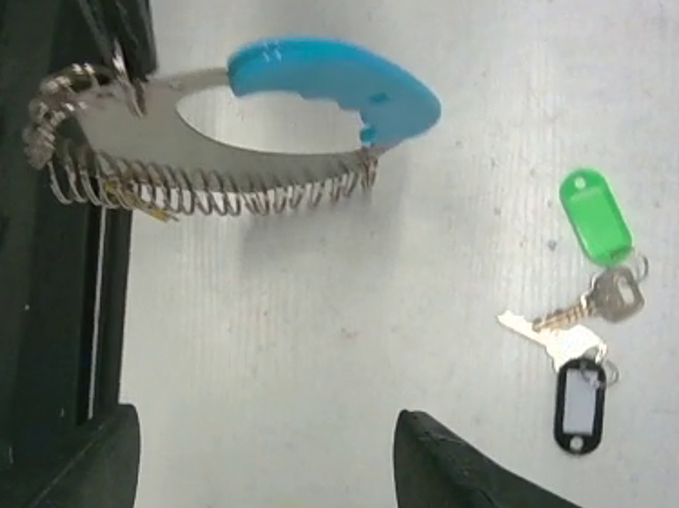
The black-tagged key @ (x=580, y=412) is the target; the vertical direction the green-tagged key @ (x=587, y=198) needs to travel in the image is down.
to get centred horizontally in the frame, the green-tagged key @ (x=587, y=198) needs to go left.
